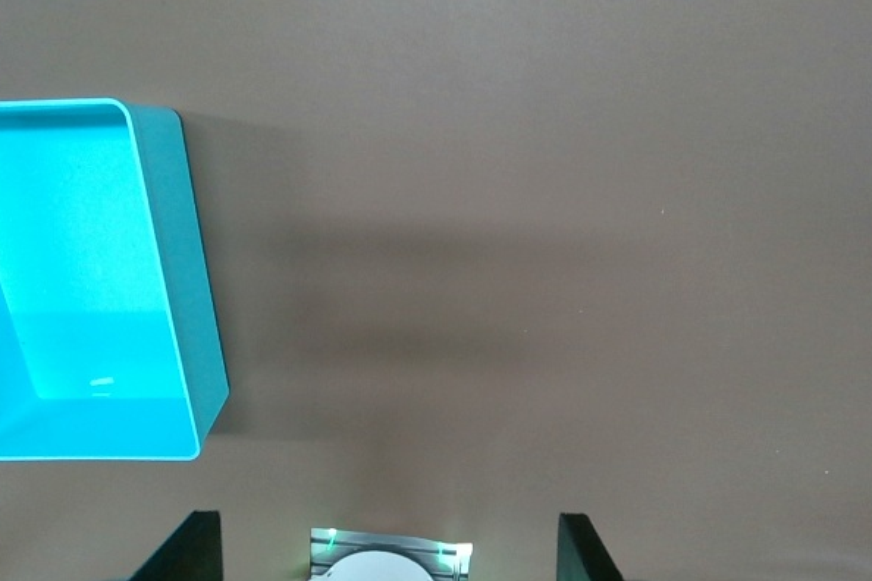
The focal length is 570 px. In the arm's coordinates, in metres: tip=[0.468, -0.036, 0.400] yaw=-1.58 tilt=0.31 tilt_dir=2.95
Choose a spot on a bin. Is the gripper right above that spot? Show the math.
Bin: pixel (190, 319)
Going straight down, the gripper lands at: (440, 211)
Error right in the image ≈ -0.226 m
Error up in the image ≈ -0.080 m
Image right, in the arm's axes = (cos(yaw), sin(yaw)) = (cos(-1.58), sin(-1.58)) = (-0.009, -1.000)
Image up, in the arm's axes = (-sin(yaw), cos(yaw)) = (1.000, -0.009)
Move = error right * image right + error up * image up = -0.226 * (-0.009, -1.000) + (-0.080) * (1.000, -0.009) = (-0.078, 0.227) m
Target = tip + move = (0.468, -0.036) + (-0.078, 0.227) = (0.390, 0.191) m
Distance to move = sqrt((-0.078)^2 + 0.227^2) = 0.240 m
Lined up (within 0.02 m)? 0.240 >= 0.02, so no
